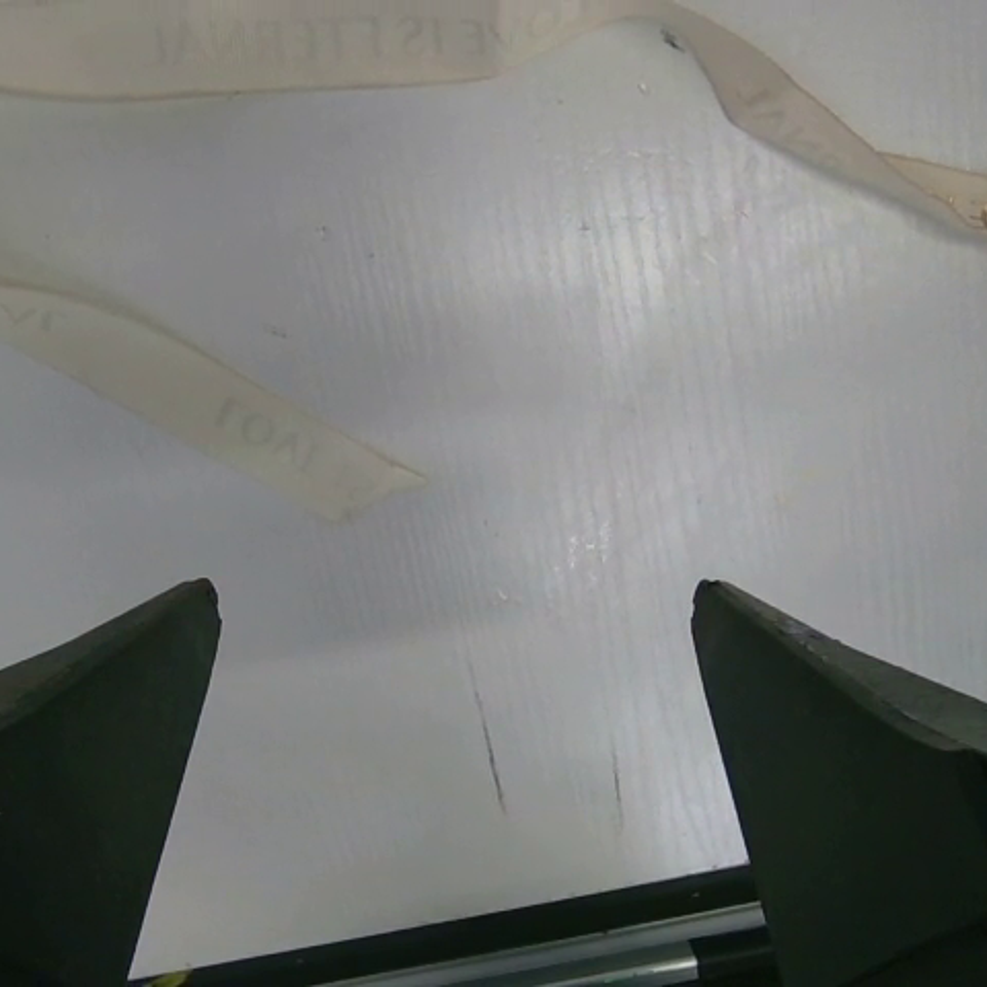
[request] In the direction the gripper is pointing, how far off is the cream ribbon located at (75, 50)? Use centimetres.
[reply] 13.7
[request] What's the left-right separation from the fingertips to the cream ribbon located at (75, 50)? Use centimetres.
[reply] 9.7 left
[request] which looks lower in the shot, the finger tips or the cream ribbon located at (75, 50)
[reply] the finger tips
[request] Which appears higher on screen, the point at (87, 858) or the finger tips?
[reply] the finger tips
